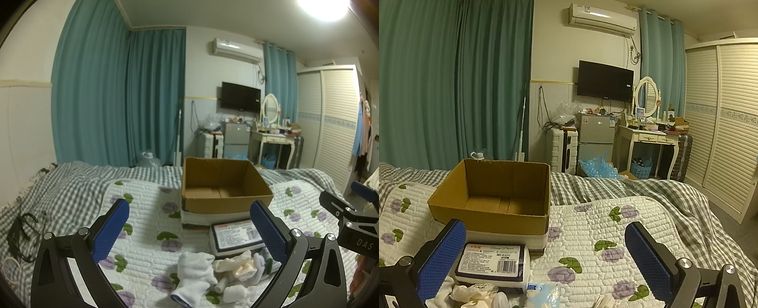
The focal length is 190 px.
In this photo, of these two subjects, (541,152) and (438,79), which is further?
(541,152)

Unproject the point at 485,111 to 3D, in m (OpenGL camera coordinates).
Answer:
(-0.969, 0.517, -2.060)

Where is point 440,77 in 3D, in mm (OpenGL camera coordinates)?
(-1235, 797, -1469)

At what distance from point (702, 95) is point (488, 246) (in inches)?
111.03

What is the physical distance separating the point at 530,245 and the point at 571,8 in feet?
7.888

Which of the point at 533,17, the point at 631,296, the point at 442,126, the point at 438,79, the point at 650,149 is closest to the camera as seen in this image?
the point at 631,296

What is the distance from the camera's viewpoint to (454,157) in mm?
1950

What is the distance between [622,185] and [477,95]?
1.998m

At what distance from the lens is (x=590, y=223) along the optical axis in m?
0.414

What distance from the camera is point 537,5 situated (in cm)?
181.7

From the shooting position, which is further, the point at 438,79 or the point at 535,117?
the point at 535,117

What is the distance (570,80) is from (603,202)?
192.9 centimetres

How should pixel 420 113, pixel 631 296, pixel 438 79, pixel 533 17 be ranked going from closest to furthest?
pixel 631 296 → pixel 420 113 → pixel 438 79 → pixel 533 17

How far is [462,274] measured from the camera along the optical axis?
21.3 cm

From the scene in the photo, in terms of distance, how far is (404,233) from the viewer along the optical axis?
0.954 ft

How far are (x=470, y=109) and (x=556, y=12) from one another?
1625mm

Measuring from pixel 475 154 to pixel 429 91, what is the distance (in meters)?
0.751

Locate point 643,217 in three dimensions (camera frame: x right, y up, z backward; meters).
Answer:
(0.178, -0.144, -0.404)

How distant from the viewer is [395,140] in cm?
87.4

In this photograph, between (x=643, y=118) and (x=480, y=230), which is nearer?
(x=480, y=230)

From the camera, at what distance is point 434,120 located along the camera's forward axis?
144.4 cm

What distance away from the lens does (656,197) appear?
1.538 ft

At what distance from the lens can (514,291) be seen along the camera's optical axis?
9.00 inches
